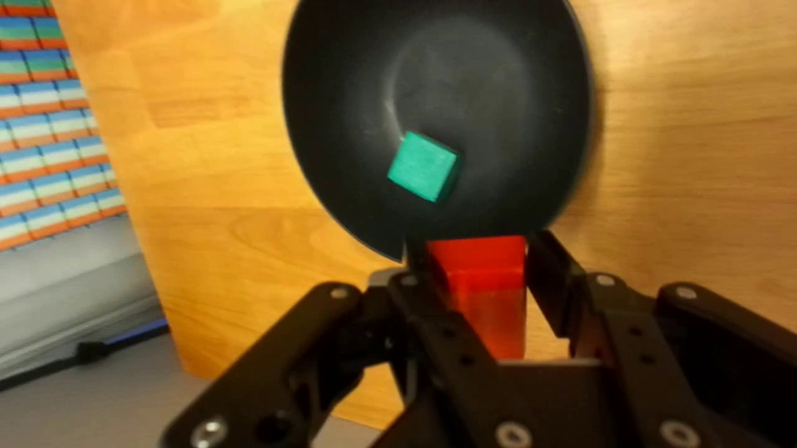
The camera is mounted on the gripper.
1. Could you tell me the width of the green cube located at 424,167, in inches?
1.6
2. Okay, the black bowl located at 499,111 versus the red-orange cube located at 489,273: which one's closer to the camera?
red-orange cube
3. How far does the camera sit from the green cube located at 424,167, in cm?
28.4
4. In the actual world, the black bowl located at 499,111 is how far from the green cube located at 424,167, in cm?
5.6
